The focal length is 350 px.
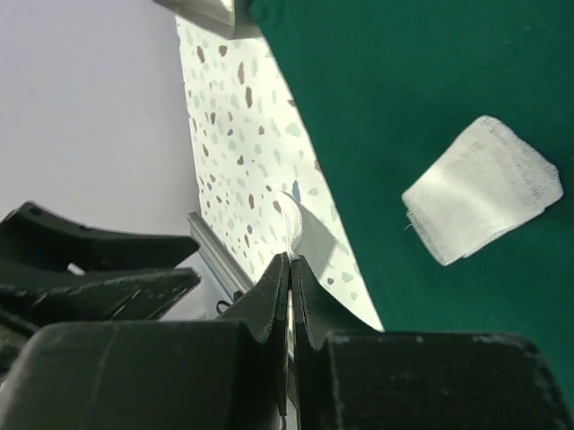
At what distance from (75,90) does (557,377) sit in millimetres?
543

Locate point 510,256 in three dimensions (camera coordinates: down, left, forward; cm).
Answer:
(1.7, -10.2, 16.5)

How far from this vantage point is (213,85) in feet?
1.282

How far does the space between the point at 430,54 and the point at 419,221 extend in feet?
0.290

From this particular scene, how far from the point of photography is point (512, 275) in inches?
6.57

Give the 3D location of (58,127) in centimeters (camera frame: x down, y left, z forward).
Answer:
(-12.1, 30.5, 45.2)

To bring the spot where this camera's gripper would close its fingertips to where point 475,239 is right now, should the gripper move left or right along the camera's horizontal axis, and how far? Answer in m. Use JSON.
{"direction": "right", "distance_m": 0.093}

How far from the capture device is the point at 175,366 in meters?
0.031

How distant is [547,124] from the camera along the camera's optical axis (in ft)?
0.446

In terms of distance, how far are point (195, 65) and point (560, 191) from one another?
0.398m

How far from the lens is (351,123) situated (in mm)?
225

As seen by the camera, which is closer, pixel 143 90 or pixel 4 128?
pixel 4 128

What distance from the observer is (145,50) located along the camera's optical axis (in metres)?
0.462

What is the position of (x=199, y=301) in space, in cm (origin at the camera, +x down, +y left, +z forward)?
(17.9, 21.0, 78.1)

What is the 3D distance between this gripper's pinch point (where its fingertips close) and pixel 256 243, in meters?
0.284

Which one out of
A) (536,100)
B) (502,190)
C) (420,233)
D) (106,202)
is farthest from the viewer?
(106,202)

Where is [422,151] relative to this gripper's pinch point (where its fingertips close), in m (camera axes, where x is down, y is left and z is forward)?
(-0.055, -0.070, 0.038)

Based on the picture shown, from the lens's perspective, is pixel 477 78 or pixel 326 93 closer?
pixel 477 78

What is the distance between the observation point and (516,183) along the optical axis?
5.96 inches

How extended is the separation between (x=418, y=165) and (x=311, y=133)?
9.5 cm

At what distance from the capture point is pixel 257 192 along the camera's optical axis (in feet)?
1.260

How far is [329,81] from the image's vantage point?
0.229m

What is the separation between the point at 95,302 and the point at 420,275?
0.200 m

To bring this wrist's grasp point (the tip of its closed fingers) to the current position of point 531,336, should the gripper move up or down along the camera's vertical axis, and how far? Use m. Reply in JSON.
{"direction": "down", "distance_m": 0.038}

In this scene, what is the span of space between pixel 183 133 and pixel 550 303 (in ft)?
1.708

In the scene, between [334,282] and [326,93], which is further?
[334,282]

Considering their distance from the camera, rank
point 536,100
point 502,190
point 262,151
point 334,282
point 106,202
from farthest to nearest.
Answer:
point 106,202, point 262,151, point 334,282, point 502,190, point 536,100
